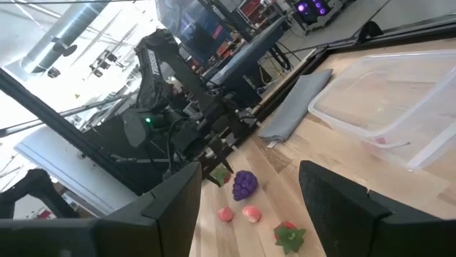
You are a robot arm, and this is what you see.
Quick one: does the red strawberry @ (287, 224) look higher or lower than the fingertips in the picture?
In the picture, the red strawberry @ (287, 224) appears lower than the fingertips.
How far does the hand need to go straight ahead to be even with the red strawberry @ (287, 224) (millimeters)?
Looks like 155 millimeters.
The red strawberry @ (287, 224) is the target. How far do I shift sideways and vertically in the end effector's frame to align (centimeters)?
It's 6.9 centimeters to the right and 17.6 centimeters down.
